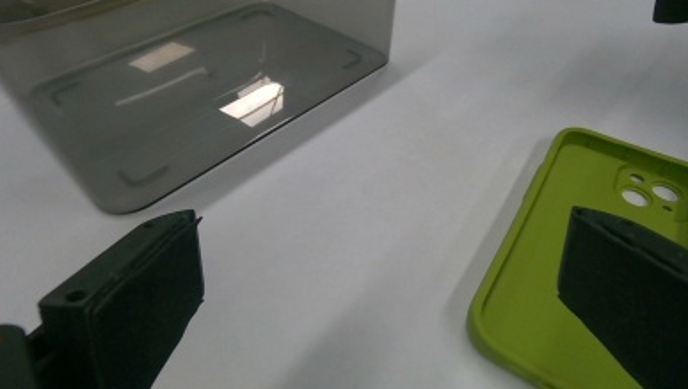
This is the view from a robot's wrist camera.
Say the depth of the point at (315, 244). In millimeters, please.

Roughly 183 mm

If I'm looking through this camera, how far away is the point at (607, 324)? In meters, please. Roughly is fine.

Roughly 0.08 m

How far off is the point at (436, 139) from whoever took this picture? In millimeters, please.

Roughly 235 mm

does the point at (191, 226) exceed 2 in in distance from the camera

Yes

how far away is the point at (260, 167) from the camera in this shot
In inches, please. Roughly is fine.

Roughly 9 in

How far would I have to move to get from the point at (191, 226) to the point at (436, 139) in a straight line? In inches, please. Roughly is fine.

Roughly 7 in

